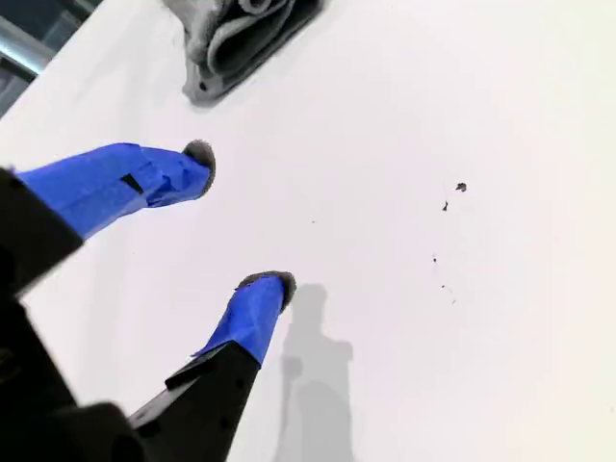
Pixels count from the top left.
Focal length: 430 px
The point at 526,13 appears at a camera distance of sixteen centimetres.
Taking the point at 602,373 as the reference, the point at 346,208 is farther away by seven centimetres.
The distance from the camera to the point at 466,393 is thirteen centimetres.
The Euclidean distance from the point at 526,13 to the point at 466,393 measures fourteen centimetres.
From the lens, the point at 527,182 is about fourteen centimetres away.
